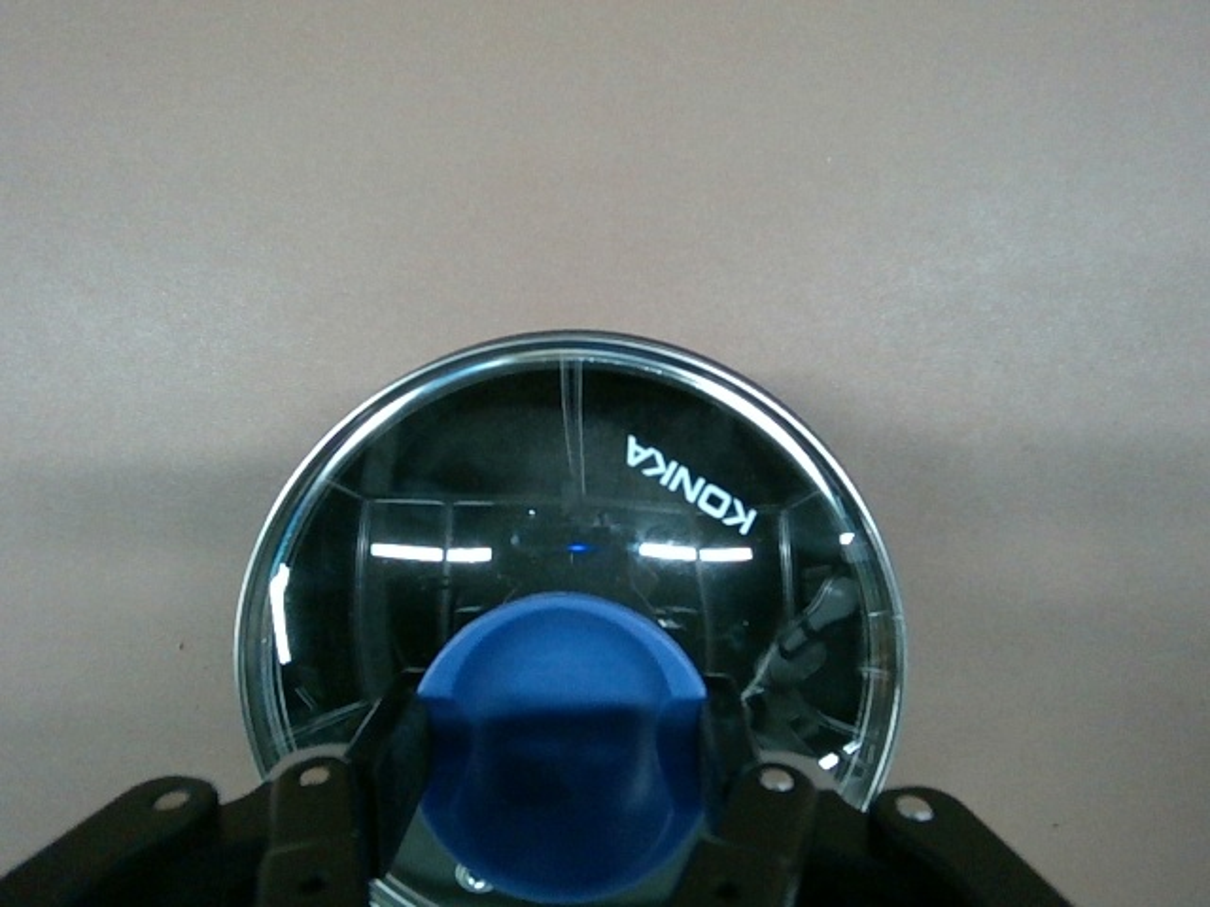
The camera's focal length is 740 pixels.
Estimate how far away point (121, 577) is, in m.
0.274
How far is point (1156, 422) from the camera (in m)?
0.264
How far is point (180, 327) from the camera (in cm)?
26.6
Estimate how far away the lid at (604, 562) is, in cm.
18.3
